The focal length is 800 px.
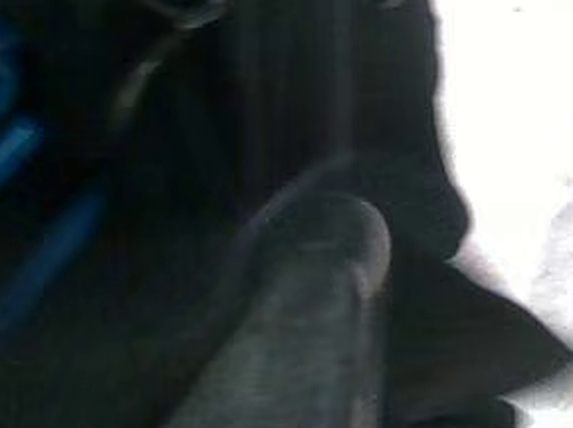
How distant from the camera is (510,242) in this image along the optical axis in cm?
87.8

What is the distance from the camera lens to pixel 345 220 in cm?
8.4

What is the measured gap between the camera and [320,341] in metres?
0.066

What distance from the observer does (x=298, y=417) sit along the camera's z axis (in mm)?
60

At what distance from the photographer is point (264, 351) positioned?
6.4cm

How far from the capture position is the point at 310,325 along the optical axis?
0.220 feet

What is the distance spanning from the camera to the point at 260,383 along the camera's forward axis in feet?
0.204

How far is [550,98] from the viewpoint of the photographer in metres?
0.964

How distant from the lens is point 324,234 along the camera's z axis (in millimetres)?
82
